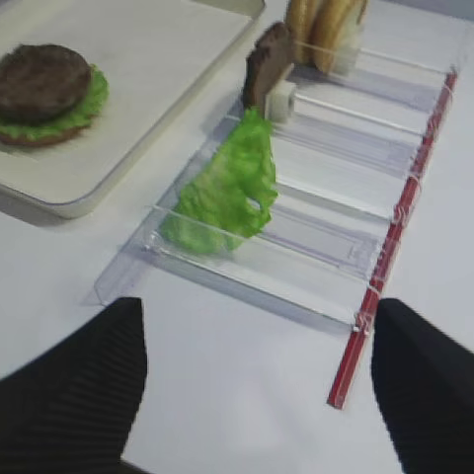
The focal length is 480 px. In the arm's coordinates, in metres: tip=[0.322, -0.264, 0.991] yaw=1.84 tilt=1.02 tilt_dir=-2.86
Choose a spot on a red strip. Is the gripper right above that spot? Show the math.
Red strip: pixel (356, 341)
Where the gripper would land: (261, 467)
Gap right in the picture ≈ 0.064 m
Gap up in the picture ≈ 0.079 m
Picture right, in the arm's axes = (cos(yaw), sin(yaw)) = (cos(1.84), sin(1.84)) = (-0.266, 0.964)
Picture up, in the arm's axes = (-sin(yaw), cos(yaw)) = (-0.964, -0.266)
Move = gap right × picture right + gap up × picture up = 0.064 × (-0.266, 0.964) + 0.079 × (-0.964, -0.266) = (-0.093, 0.041) m
New position = tip + move = (0.322, -0.264) + (-0.093, 0.041) = (0.229, -0.223) m
Length of the move = √((-0.093)² + 0.041²) = 0.102 m
Lined up (within 0.02 m)? 0.102 ≥ 0.02, so no
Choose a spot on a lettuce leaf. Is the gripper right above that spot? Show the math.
Lettuce leaf: pixel (232, 195)
Where the gripper would land: (261, 467)
Gap right in the picture ≈ -0.021 m
Gap up in the picture ≈ 0.161 m
Picture right, in the arm's axes = (cos(yaw), sin(yaw)) = (cos(1.84), sin(1.84)) = (-0.266, 0.964)
Picture up, in the arm's axes = (-sin(yaw), cos(yaw)) = (-0.964, -0.266)
Move = gap right × picture right + gap up × picture up = -0.021 × (-0.266, 0.964) + 0.161 × (-0.964, -0.266) = (-0.150, -0.063) m
New position = tip + move = (0.322, -0.264) + (-0.150, -0.063) = (0.172, -0.327) m
Length of the move = √((-0.150)² + (-0.063)²) = 0.163 m
Lined up (within 0.02 m)? 0.163 ≥ 0.02, so no
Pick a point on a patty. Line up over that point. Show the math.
Patty: pixel (37, 83)
Where the gripper would land: (261, 467)
Gap right in the picture ≈ -0.196 m
Gap up in the picture ≈ 0.296 m
Picture right, in the arm's axes = (cos(yaw), sin(yaw)) = (cos(1.84), sin(1.84)) = (-0.266, 0.964)
Picture up, in the arm's axes = (-sin(yaw), cos(yaw)) = (-0.964, -0.266)
Move = gap right × picture right + gap up × picture up = -0.196 × (-0.266, 0.964) + 0.296 × (-0.964, -0.266) = (-0.233, -0.268) m
New position = tip + move = (0.322, -0.264) + (-0.233, -0.268) = (0.089, -0.532) m
Length of the move = √((-0.233)² + (-0.268)²) = 0.355 m
Lined up already (within 0.02 m)? 0.355 ≥ 0.02, so no
